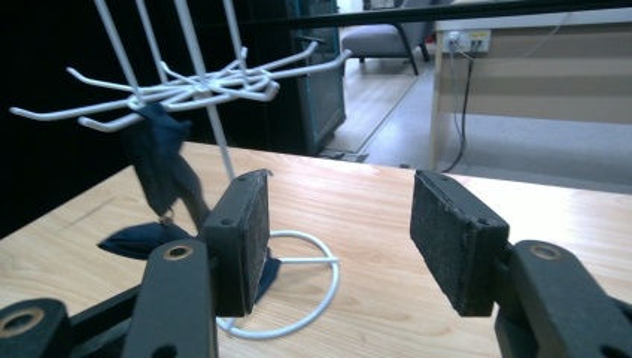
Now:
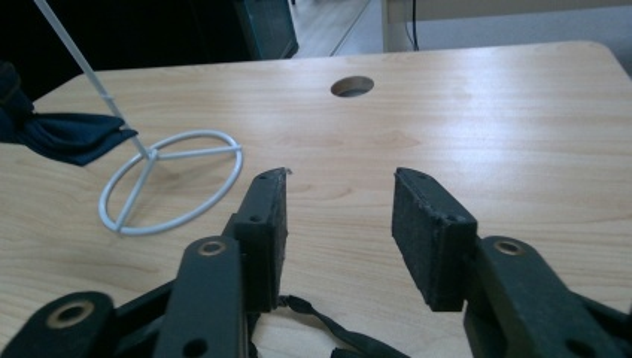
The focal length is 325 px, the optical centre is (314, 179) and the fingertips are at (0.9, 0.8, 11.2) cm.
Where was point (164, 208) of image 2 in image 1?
[267, 311]
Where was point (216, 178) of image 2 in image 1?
[315, 287]
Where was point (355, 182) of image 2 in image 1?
[452, 321]
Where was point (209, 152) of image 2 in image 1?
[307, 261]
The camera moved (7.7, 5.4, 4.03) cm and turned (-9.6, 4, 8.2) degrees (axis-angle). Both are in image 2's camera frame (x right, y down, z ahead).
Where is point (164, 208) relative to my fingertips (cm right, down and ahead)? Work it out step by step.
Same point in image 1: (267, 311)
Lens distortion: small
Corrected for the turn = (267, 311) rotated by (9.6, -4, -8.2) degrees = (262, 259)
Shift in x = 262 - 164 = 98 px
Pixels from centre = 262 - 314 = -52 px
Depth = (focal length · move right - pixels from centre · move ahead) / shift = (325 · 7.7 - (-52) · 4.03) / 98 = (2502.5 - (-209.56)) / 98 = 2712.06 / 98 = 27.7 cm
Right of the camera = (x - centre x) · depth / focal length = (164 - 314) · 27.7 / 325 = -12.8 cm
Down from the camera = (y - centre y) · depth / focal length = (208 - 179) · 27.7 / 325 = 2.5 cm
From the fingertips = (right, down, depth) - fingertips = (-12.8, 2.5, 27.7) - (0.9, 0.8, 11.2) = (-13.7, 1.7, 16.5) cm
Between the fingers? no
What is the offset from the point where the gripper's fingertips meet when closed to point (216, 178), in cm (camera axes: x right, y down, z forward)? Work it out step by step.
Same point in image 1: (315, 287)
Lens distortion: small
Corrected for the turn = (315, 287) rotated by (9.6, -4, -8.2) degrees = (304, 230)
Shift in x = 304 - 216 = 88 px
Pixels from centre = 304 - 314 = -10 px
Depth = (focal length · move right - pixels from centre · move ahead) / shift = (325 · 7.7 - (-10) · 4.03) / 88 = (2502.5 - (-40.3)) / 88 = 2542.8 / 88 = 28.9 cm
Right of the camera = (x - centre x) · depth / focal length = (216 - 314) · 28.9 / 325 = -8.7 cm
Down from the camera = (y - centre y) · depth / focal length = (178 - 179) · 28.9 / 325 = -0.1 cm
From the fingertips = (right, down, depth) - fingertips = (-8.7, -0.1, 28.9) - (0.9, 0.8, 11.2) = (-9.6, -0.9, 17.7) cm
Between the fingers? no
